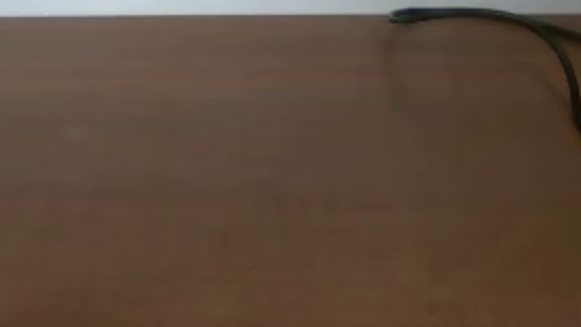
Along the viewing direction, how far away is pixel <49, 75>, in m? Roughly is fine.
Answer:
0.52
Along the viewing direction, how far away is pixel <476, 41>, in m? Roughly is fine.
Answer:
0.57
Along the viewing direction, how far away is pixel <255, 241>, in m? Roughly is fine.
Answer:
0.37
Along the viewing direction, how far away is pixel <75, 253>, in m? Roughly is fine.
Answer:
0.36
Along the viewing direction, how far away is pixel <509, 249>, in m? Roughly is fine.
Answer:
0.37
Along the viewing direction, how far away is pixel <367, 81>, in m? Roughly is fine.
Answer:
0.51
